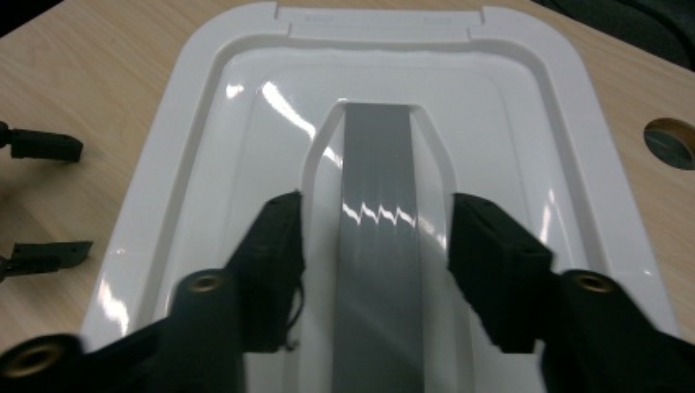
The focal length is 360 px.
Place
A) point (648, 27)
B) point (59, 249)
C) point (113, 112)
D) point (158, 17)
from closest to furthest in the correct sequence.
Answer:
point (59, 249), point (113, 112), point (158, 17), point (648, 27)

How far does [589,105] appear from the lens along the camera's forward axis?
0.255 meters

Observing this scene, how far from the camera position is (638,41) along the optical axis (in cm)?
120.3

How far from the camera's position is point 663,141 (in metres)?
0.294

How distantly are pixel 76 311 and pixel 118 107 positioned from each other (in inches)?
6.73

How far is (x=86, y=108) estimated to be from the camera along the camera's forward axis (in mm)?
307

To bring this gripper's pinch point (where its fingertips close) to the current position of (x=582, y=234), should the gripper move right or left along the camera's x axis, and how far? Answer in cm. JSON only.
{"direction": "right", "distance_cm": 14.1}

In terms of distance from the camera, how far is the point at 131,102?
0.308 meters

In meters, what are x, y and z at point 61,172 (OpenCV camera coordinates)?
(-0.227, -0.019, 0.281)

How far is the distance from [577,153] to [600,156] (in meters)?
0.015

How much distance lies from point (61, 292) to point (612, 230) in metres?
0.360

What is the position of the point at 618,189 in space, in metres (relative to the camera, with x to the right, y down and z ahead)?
(0.175, -0.005, 0.228)

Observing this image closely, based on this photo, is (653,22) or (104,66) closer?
(104,66)

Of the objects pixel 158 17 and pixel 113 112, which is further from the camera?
pixel 158 17

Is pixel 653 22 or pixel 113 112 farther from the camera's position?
pixel 653 22

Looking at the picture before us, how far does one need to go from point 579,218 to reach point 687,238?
9.3 cm

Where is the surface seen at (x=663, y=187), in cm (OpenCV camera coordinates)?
(23.8, -0.7, 26.7)

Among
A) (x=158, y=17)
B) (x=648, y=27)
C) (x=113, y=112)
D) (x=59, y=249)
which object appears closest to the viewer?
(x=59, y=249)

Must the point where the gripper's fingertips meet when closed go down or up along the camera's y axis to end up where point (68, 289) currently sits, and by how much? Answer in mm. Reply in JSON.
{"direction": "down", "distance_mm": 57}

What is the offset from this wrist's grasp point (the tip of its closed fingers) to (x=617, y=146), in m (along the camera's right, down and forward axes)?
(0.208, -0.046, 0.171)

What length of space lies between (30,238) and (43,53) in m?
0.192

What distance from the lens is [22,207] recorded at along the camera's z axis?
0.269 meters

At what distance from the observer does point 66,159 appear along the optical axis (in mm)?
278

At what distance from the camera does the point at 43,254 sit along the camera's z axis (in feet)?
0.726

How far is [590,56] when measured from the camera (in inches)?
12.77

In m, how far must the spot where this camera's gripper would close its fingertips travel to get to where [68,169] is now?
0.288

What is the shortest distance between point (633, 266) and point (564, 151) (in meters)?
0.084
